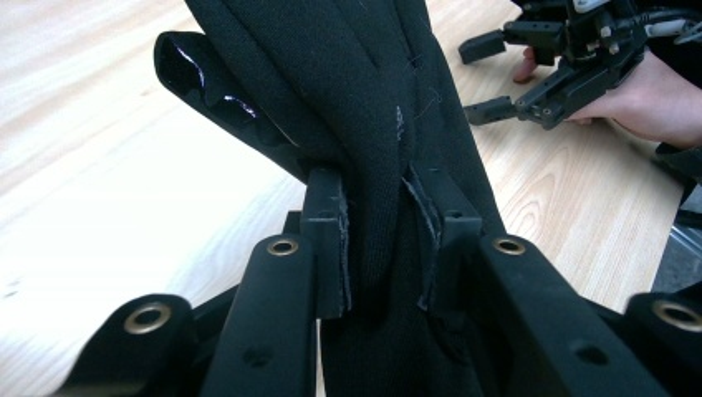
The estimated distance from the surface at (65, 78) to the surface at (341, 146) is 28.7 centimeters.
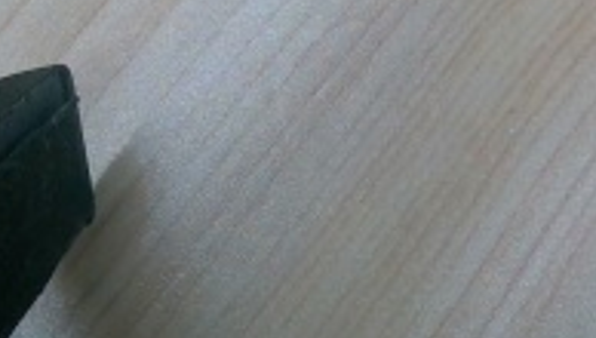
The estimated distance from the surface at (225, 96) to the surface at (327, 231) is 2.6 centimeters.
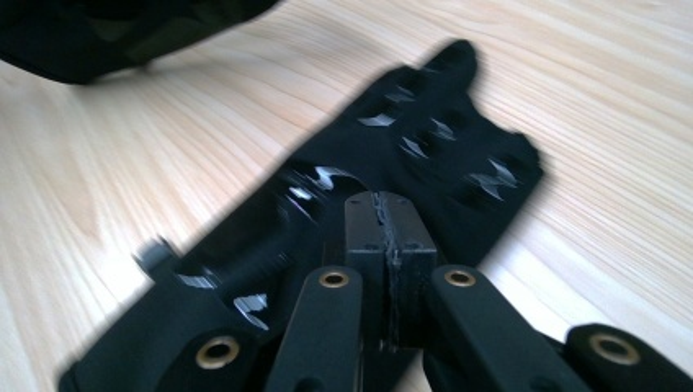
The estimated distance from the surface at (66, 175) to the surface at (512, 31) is 25.1 centimeters.
